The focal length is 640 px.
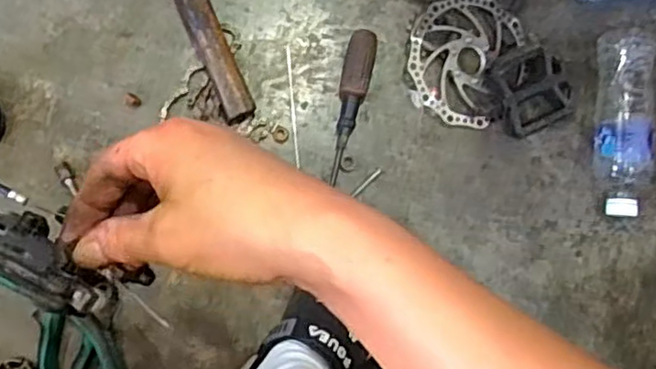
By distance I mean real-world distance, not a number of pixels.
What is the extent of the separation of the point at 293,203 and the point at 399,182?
0.477 metres

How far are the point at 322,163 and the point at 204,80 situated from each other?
16.2 centimetres

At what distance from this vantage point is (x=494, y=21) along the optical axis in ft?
2.456

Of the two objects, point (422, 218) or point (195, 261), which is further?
point (422, 218)

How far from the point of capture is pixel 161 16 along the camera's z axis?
0.719m

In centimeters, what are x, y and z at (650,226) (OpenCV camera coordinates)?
(38.1, 4.9, 76.7)

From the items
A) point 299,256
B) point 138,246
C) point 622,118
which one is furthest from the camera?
point 622,118

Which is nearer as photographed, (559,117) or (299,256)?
(299,256)

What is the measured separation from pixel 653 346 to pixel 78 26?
2.461 ft

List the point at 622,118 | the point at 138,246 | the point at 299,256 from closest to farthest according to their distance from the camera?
the point at 299,256, the point at 138,246, the point at 622,118

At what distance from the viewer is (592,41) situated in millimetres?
764

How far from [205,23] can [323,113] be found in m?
0.164

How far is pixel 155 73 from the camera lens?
714 mm

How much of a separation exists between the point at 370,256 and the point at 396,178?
1.588ft

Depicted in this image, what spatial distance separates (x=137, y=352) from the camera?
0.689m

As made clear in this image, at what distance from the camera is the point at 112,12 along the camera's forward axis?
713mm

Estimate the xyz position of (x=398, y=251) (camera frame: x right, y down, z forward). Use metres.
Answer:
(0.028, 0.026, 0.259)

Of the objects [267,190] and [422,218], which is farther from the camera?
[422,218]

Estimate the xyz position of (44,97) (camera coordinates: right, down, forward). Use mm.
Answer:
(-310, -95, 700)

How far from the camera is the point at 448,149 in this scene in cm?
74.2

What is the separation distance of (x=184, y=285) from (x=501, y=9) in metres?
0.480

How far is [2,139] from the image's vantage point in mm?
692

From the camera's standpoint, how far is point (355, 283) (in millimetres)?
257
